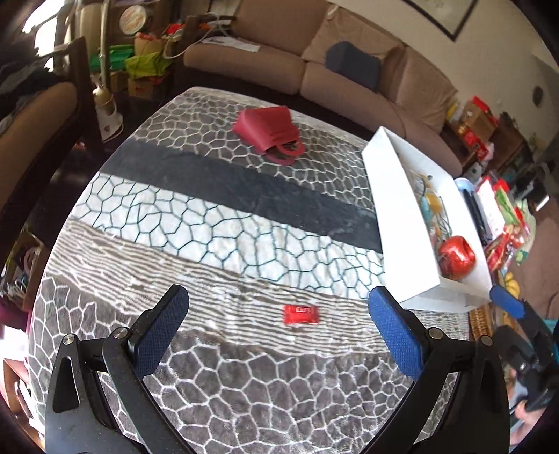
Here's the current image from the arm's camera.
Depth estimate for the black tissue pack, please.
not in view
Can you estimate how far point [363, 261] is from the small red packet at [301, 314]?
roughly 14.5 centimeters
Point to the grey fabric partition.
grey fabric partition not found
